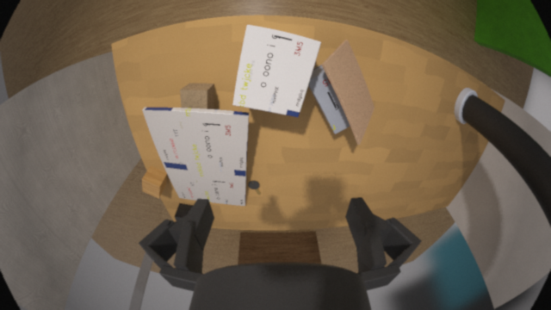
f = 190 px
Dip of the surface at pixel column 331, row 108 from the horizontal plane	0 deg
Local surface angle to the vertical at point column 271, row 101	90 deg
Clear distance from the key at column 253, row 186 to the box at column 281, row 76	18.6 cm
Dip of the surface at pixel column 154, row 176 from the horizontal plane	90 deg
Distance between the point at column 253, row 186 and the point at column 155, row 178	21.5 cm
